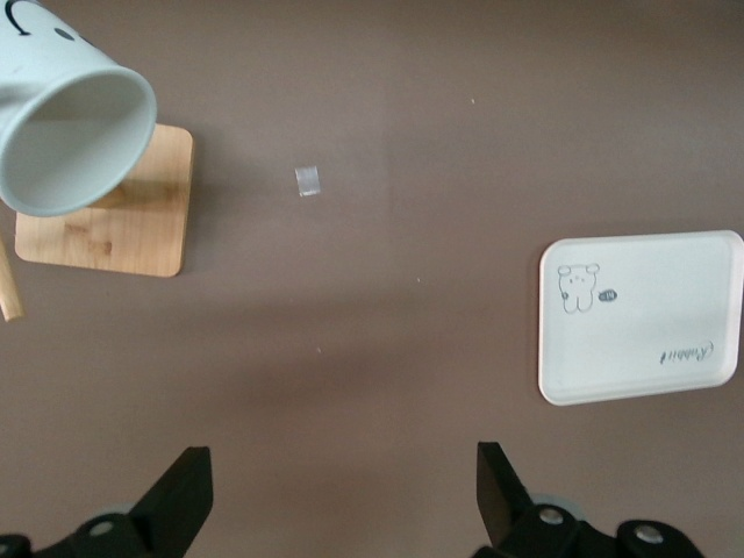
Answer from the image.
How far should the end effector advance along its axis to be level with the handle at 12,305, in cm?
9.6 centimeters
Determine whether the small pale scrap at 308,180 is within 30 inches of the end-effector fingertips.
Yes
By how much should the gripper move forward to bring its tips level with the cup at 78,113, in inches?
3.7 inches
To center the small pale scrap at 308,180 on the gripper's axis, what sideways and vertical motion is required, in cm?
Left by 6.7 centimeters, up by 14.8 centimeters
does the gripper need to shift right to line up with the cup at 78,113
No
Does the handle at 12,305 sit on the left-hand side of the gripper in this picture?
Yes
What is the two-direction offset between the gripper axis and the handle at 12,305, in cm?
Left by 19.9 centimeters, up by 4.2 centimeters
